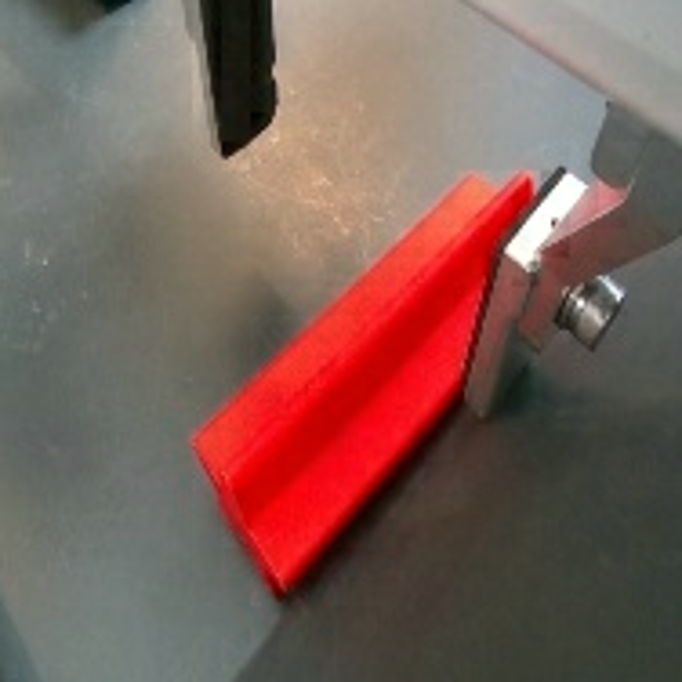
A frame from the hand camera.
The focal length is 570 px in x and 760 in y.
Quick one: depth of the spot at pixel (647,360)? 4.2 inches
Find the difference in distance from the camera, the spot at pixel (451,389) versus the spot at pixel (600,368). 1.0 inches
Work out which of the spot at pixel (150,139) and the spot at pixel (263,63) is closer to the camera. the spot at pixel (263,63)
